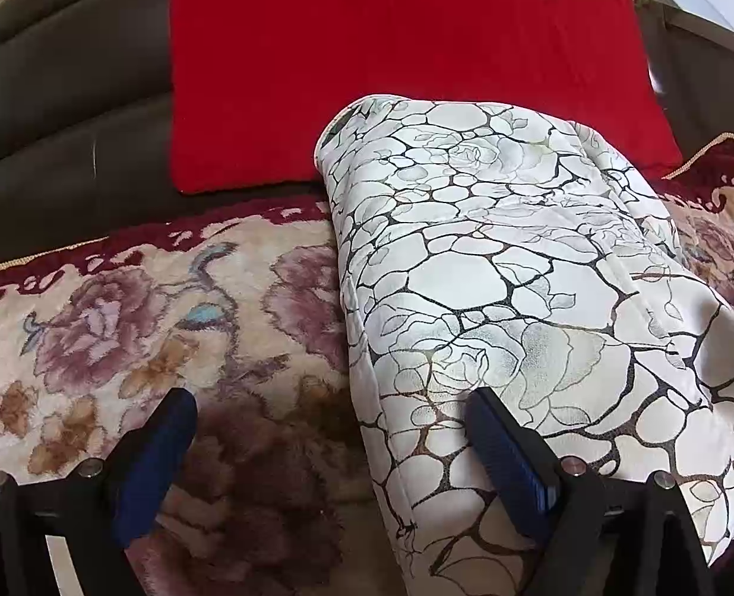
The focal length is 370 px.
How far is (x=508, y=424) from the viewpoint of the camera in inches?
3.74

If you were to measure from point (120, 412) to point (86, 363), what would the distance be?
64 millimetres

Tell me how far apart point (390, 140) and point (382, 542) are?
0.25m

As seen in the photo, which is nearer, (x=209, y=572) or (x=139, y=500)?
(x=139, y=500)

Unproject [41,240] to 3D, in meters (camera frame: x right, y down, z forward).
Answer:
(-0.433, -0.077, 0.337)

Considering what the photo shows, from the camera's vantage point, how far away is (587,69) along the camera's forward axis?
0.44 meters

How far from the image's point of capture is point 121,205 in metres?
0.35

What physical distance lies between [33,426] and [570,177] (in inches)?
16.31

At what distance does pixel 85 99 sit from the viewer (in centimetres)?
34.2

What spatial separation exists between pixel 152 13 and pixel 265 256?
1.360 feet

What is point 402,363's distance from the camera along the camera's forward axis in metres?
0.14

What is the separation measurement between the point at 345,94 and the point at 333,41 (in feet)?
0.26

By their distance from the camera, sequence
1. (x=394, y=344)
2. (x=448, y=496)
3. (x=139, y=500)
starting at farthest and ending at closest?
(x=394, y=344) > (x=448, y=496) > (x=139, y=500)

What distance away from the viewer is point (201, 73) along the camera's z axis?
33.8 cm

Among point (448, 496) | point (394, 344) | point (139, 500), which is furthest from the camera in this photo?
point (394, 344)

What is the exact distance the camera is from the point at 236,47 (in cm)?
34.3

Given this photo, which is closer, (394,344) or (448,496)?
(448,496)

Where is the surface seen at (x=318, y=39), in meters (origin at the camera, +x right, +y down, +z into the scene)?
(-0.052, -0.324, 0.369)

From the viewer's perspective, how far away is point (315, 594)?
0.383 feet

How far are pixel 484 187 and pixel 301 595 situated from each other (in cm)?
24.0

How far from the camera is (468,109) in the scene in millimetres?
244

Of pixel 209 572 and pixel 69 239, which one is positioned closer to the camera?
pixel 209 572

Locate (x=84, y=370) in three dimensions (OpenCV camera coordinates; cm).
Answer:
(-20.5, 5.6, 20.4)
